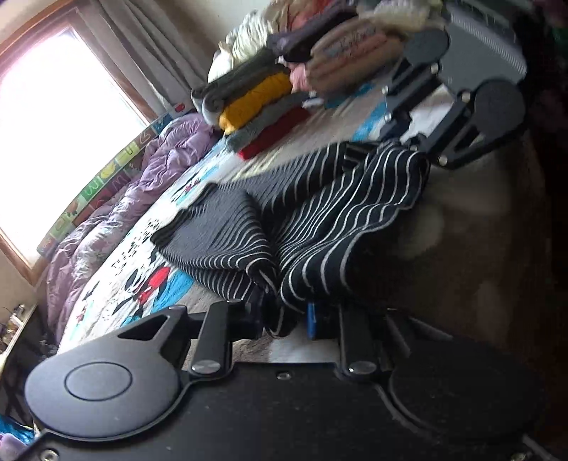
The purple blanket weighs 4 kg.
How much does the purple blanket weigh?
The purple blanket weighs 4 kg.

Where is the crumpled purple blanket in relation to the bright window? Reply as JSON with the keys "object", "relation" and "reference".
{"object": "purple blanket", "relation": "next to", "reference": "window"}

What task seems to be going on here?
Two grippers seem to be folding laundry on a bed.

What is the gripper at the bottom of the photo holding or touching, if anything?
a dark striped cloth

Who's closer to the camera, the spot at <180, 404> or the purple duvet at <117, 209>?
the spot at <180, 404>

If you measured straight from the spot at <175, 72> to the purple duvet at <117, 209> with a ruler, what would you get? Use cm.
114.5 cm

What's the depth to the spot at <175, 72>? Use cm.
165.4 cm

